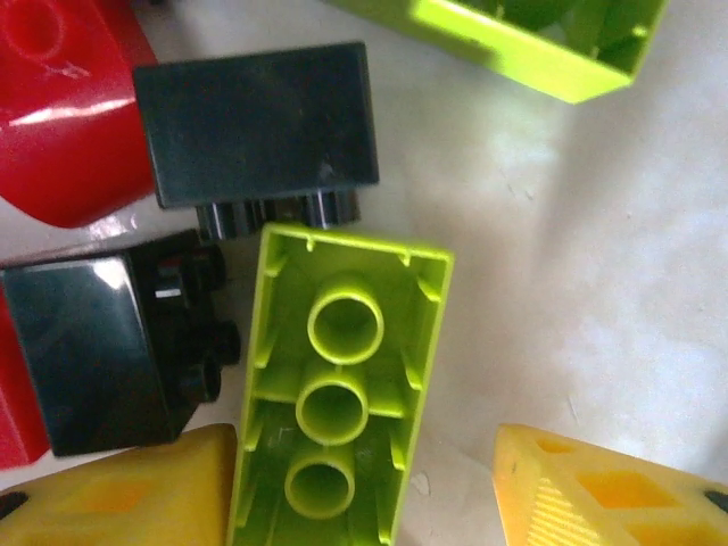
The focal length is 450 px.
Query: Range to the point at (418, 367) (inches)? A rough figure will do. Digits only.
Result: 3
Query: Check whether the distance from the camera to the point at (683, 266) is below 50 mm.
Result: no
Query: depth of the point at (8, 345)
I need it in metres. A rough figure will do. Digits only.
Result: 0.07
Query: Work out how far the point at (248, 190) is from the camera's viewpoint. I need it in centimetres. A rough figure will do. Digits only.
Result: 6
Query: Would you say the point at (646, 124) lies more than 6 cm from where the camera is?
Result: yes
